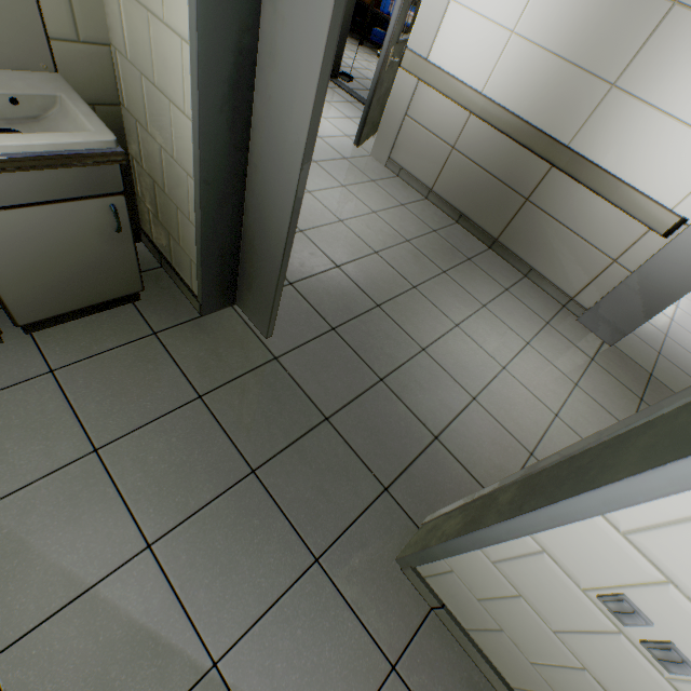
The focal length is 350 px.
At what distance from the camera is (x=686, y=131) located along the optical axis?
8.50ft

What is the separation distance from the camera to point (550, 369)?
2.93 meters

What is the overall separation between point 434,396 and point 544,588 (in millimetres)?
1361

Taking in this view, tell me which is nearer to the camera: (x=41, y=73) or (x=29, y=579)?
(x=29, y=579)

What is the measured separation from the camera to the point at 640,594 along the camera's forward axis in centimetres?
84

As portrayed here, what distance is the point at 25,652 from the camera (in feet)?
3.78

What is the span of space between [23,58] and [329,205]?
2.35 m

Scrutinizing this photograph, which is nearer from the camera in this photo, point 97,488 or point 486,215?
point 97,488

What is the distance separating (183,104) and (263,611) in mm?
2081

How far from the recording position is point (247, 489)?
1.66m

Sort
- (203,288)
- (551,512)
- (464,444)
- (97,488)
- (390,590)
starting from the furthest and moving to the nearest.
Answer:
(464,444) → (203,288) → (390,590) → (97,488) → (551,512)

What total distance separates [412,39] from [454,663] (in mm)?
5060

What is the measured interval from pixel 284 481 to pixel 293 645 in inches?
24.9

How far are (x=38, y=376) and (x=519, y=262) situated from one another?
4.13 meters

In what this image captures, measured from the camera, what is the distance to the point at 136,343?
195 cm

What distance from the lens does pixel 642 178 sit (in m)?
2.86

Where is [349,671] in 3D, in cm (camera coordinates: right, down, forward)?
(1, 129, 137)

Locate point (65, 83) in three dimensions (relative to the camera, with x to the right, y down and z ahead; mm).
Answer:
(-1226, -1146, 1512)

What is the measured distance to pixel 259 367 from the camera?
2.09m

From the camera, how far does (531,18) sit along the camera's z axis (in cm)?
294

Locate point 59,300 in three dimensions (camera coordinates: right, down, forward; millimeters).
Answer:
(-1436, -225, 1737)

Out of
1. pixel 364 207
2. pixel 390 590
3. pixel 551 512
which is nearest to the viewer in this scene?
pixel 551 512

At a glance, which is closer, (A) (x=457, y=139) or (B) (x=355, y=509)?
(B) (x=355, y=509)
